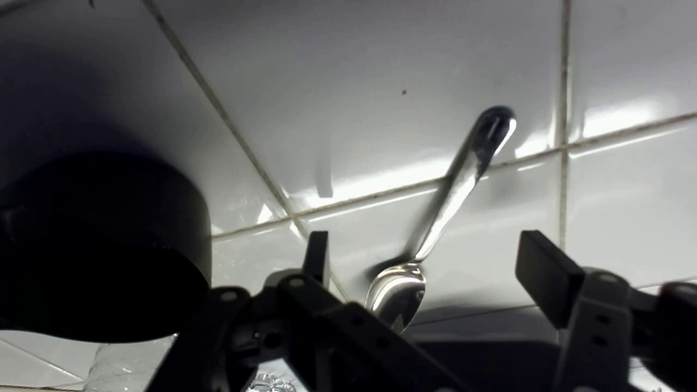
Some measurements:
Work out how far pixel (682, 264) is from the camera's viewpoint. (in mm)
196 mm
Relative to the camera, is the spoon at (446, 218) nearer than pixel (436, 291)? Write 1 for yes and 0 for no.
1
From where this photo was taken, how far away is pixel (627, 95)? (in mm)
130 mm
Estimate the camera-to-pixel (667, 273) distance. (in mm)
202 mm
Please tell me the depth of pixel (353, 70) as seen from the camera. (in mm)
124 mm
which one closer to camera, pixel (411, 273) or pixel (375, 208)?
Pixel (375, 208)
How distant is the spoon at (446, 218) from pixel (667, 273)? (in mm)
126 mm
